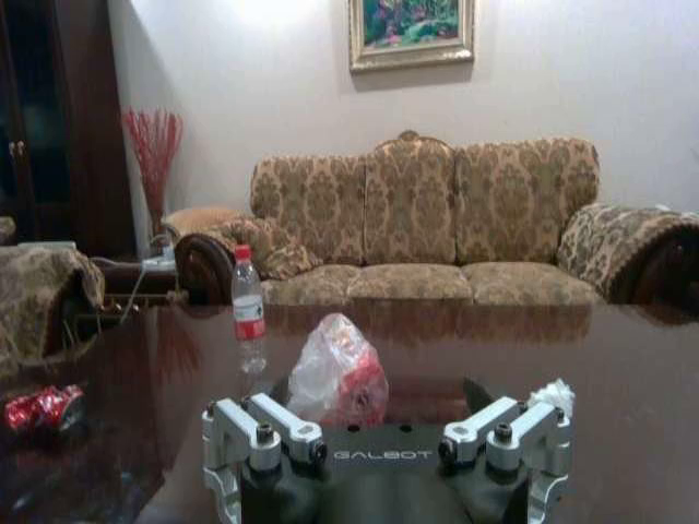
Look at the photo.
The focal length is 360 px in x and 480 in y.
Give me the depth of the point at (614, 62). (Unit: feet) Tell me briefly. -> 6.9 ft or so.
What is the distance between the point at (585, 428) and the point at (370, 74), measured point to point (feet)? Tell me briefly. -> Somewhere around 7.2 ft.
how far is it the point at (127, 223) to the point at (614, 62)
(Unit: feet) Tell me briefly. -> roughly 11.4 ft
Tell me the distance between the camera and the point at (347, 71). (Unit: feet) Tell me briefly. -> Somewhere near 7.9 ft.
